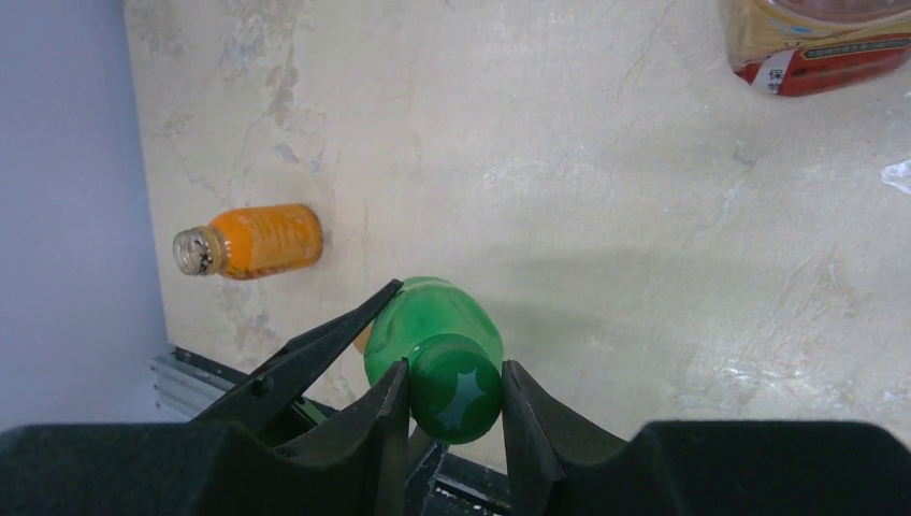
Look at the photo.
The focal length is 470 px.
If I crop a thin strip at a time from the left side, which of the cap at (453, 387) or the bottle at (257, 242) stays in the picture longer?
the cap

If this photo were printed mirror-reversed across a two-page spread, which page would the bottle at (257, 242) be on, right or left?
right

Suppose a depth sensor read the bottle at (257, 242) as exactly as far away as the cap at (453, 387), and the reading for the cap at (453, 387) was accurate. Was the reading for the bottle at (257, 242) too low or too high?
too low

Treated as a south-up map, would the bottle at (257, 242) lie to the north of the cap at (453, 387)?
no

